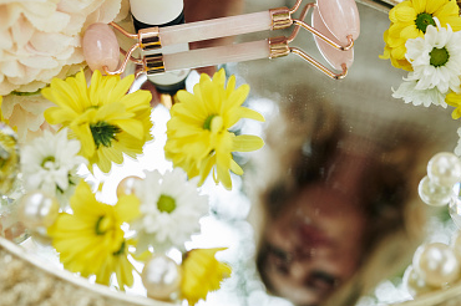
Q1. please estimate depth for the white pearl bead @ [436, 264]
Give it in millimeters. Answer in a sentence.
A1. It's roughly 403 mm from the lens.

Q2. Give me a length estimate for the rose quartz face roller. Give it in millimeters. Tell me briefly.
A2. Somewhere around 140 mm.

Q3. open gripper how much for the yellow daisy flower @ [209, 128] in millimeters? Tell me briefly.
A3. Maybe 54 mm.

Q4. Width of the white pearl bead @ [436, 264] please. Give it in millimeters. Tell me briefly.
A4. Approximately 21 mm.

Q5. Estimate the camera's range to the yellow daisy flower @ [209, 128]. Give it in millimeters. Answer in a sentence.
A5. It's roughly 437 mm from the lens.

